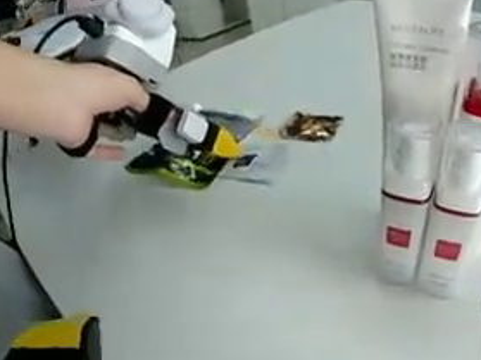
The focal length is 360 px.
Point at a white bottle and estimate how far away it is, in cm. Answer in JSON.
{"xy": [409, 140], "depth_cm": 18.1}
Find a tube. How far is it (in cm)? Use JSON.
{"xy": [421, 18], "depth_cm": 18.9}
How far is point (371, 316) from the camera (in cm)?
21.8
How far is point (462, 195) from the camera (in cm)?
17.3
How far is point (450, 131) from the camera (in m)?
0.177
